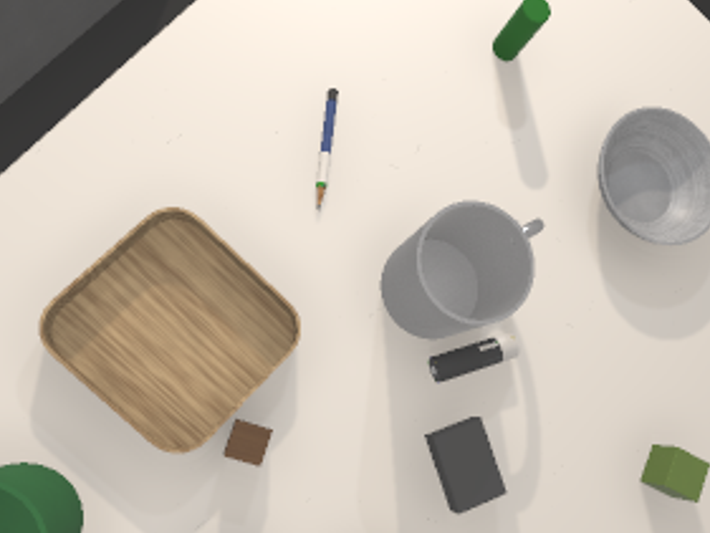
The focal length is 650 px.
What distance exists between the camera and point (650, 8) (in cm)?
62.4

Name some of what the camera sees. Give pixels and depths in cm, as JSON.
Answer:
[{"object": "cube", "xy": [248, 443], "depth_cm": 44.7}, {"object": "block", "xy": [466, 463], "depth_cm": 47.6}, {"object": "tray", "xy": [170, 329], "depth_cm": 47.5}, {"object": "mug", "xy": [461, 271], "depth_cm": 52.7}, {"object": "battery", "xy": [473, 357], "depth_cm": 49.6}]

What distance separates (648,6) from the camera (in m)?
0.62

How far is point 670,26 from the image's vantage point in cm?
62.5

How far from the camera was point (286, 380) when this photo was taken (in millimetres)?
486

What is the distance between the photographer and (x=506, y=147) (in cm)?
56.3

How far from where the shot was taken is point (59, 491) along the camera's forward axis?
41.0 centimetres
